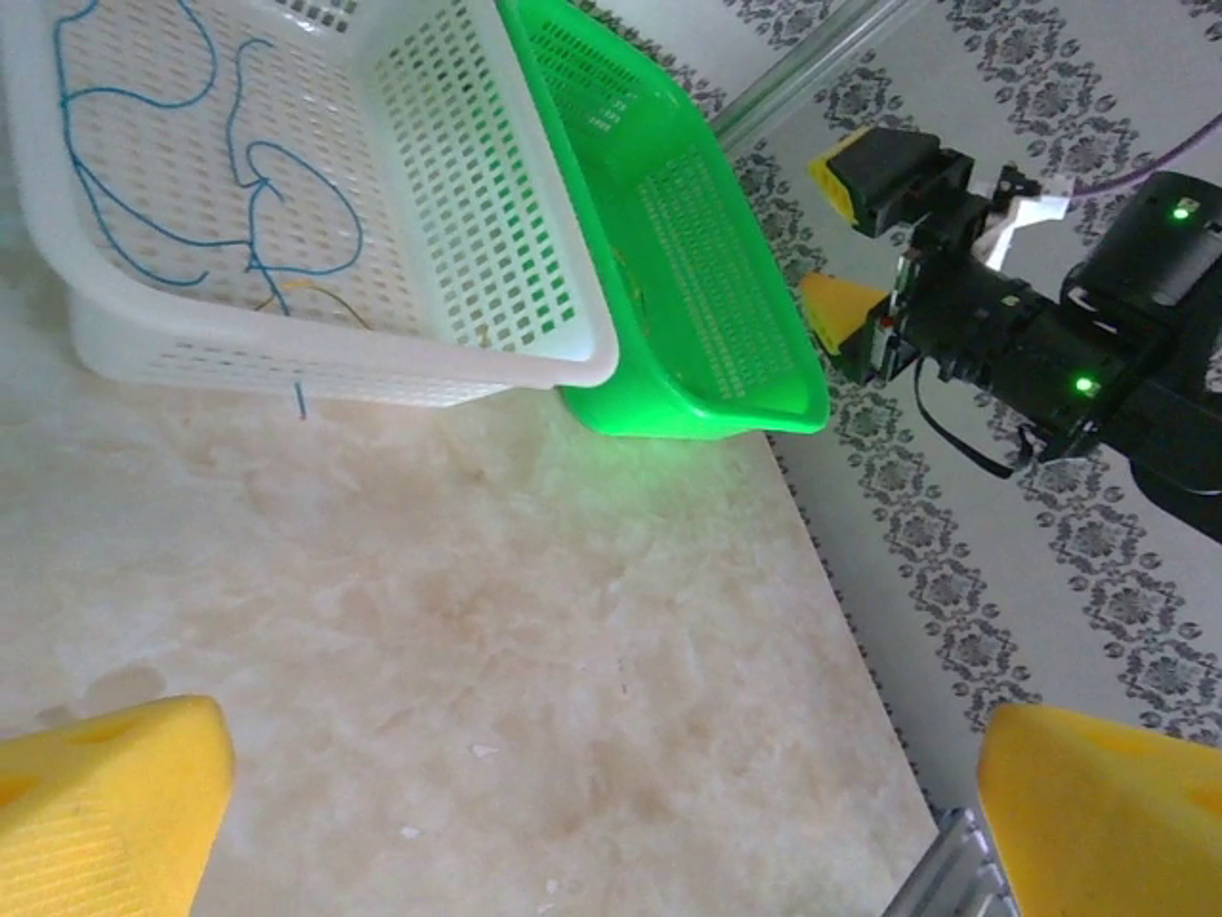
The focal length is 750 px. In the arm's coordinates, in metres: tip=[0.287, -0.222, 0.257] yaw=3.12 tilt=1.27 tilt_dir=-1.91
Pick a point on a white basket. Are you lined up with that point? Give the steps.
White basket: at (516, 287)
Where the gripper would land if lowered vertically: below the image
Offset right in the image ~ 0.088 m
Offset up in the image ~ 0.321 m
Image right, in the arm's axes = (cos(yaw), sin(yaw)) = (cos(3.12), sin(3.12)) = (-1.000, 0.022)
Image up, in the arm's axes = (-sin(yaw), cos(yaw)) = (-0.022, -1.000)
Move = offset right * image right + offset up * image up = 0.088 * (-1.000, 0.022) + 0.321 * (-0.022, -1.000) = (-0.095, -0.319) m
Target = tip + move = (0.287, -0.222) + (-0.095, -0.319) = (0.192, -0.541) m
Distance to move = sqrt((-0.095)**2 + (-0.319)**2) = 0.333 m
Lined up (within 0.02 m)? 0.333 >= 0.02, so no
